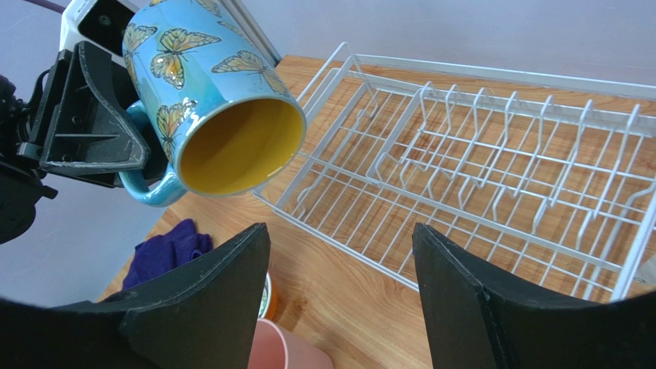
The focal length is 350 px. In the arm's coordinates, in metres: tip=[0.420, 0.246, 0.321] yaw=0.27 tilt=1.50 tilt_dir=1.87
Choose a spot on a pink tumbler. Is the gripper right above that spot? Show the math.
Pink tumbler: at (289, 365)
Going straight down, the gripper lands at: (452, 355)
Offset right in the picture ≈ -0.130 m
Offset up in the picture ≈ -0.018 m
Picture right, in the arm's axes = (cos(yaw), sin(yaw)) = (cos(0.27), sin(0.27)) = (0.964, 0.267)
Picture up, in the arm's axes = (-sin(yaw), cos(yaw)) = (-0.267, 0.964)
Move = offset right * picture right + offset up * picture up = -0.130 * (0.964, 0.267) + (-0.018) * (-0.267, 0.964) = (-0.121, -0.052) m
New position = tip + move = (0.420, 0.246) + (-0.121, -0.052) = (0.299, 0.194) m
Length of the move = sqrt((-0.121)^2 + (-0.052)^2) = 0.132 m
Lined up (within 0.02 m)? 0.132 >= 0.02, so no
